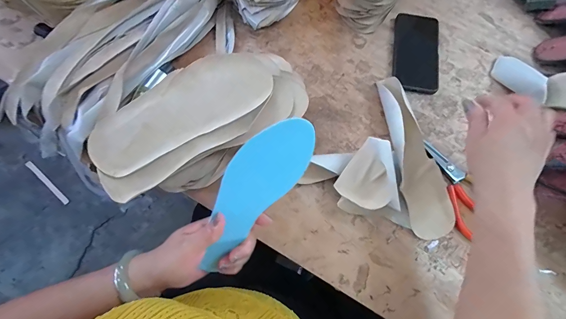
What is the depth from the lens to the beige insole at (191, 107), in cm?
37.2
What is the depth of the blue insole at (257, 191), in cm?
30.2
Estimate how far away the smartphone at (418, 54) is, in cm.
51.7
